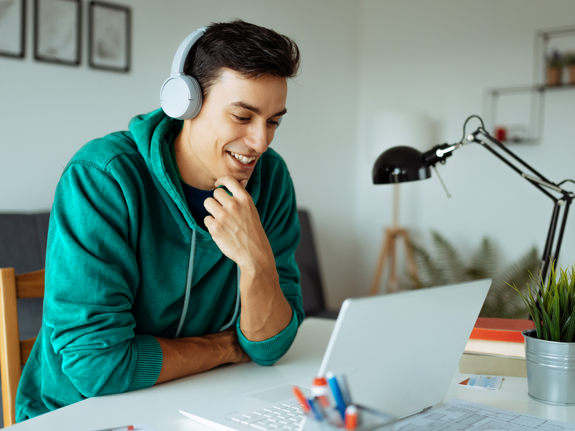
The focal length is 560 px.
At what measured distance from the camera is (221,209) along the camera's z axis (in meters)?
1.04

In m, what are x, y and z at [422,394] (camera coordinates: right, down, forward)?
(0.20, 0.26, 0.82)

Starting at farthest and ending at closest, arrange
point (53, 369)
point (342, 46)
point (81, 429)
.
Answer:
point (342, 46) → point (53, 369) → point (81, 429)

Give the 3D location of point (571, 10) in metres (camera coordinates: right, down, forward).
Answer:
(1.62, -1.17, 3.22)

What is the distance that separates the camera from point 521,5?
135 inches

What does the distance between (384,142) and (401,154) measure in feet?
7.70

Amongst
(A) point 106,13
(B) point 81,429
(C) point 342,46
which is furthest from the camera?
(C) point 342,46

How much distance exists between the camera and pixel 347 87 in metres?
4.12

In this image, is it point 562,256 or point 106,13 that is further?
point 562,256

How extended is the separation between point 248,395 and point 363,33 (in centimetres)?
377

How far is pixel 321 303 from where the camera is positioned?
3205mm

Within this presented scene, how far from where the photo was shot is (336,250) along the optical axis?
4.11m

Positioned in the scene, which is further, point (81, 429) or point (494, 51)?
point (494, 51)

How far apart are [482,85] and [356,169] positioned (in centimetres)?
109

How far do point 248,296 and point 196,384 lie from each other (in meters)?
0.18

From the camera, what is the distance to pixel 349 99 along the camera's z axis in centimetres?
415

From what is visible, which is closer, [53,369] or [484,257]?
[53,369]

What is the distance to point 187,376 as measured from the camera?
1.05m

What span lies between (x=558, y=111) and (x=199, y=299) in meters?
2.87

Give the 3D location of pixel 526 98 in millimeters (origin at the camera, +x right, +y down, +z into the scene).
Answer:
(1434, -703, 3391)

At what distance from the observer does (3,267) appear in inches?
85.7

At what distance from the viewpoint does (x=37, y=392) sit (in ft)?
3.62

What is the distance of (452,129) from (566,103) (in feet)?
2.31
